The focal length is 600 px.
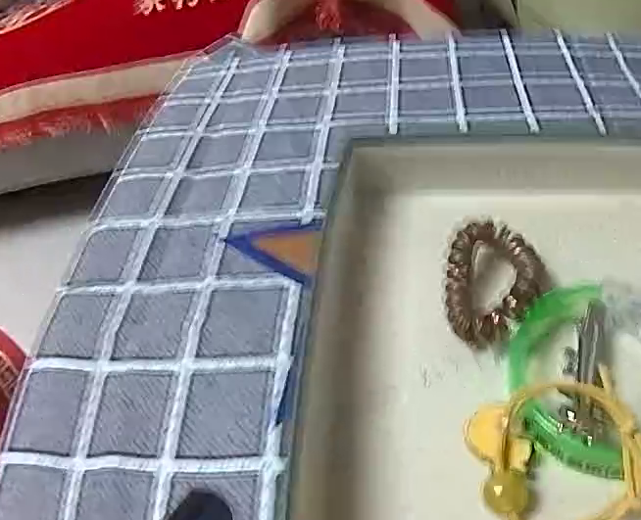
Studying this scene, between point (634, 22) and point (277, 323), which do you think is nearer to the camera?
point (277, 323)

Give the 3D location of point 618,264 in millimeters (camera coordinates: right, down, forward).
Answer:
(124, 1, 231)

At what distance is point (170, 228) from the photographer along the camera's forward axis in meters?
0.30

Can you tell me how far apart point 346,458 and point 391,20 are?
31.74 inches

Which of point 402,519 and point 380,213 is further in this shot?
point 380,213

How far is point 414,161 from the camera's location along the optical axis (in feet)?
0.90

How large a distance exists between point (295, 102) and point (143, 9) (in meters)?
0.74

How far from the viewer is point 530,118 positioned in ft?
1.08

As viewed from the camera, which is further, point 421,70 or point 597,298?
point 421,70

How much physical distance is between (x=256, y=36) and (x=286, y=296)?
71.0cm

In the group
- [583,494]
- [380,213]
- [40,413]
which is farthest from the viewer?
[380,213]

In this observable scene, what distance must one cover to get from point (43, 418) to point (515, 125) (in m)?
0.28

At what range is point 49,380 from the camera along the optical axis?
238mm

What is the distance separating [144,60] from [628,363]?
95.8cm

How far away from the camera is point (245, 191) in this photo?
1.026 feet

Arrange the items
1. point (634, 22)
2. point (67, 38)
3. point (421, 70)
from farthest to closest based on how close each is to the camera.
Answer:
1. point (67, 38)
2. point (634, 22)
3. point (421, 70)

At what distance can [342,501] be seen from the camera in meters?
0.18

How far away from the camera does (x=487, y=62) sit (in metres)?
0.39

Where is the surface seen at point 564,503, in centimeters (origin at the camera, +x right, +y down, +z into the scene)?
(7.2, 7.5, 16.3)

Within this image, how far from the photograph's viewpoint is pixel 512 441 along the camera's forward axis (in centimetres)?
17.3

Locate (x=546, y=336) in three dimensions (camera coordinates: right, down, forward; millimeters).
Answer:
(82, 28, 209)

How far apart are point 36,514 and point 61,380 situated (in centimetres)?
6.0

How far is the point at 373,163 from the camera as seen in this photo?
0.28 metres
